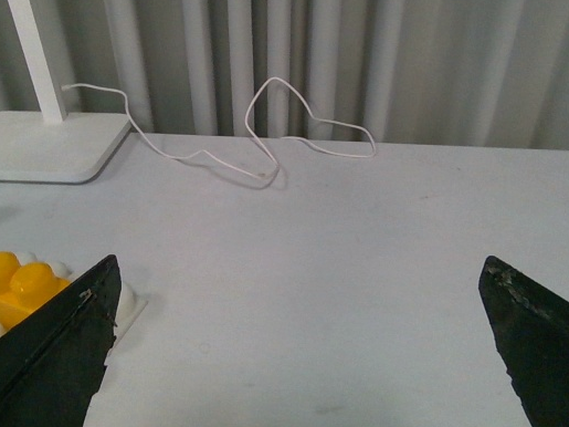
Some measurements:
How do I get my jaws over to the point near x=14, y=287? Need all three directions. Report lengths in inches. A rough figure will do. Leave out the unit. Count right and up and forward as positive. [-6, -5, +5]
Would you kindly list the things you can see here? White cord, white stand base, yellow-orange and white object, tabletop, grey curtain, dark gripper fingers.
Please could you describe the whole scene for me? A mostly empty pale tabletop stands in front of a grey curtain, with a thin white cord lying loosely near its back edge and the base of a white stand at the back left. At the left edge there is a partly visible yellow-orange object with rounded bumps, next to something white. Two dark gripper fingers reach in from the lower left and right, with nothing visible between them.
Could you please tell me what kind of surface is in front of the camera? It is a plain, light grey or white tabletop.
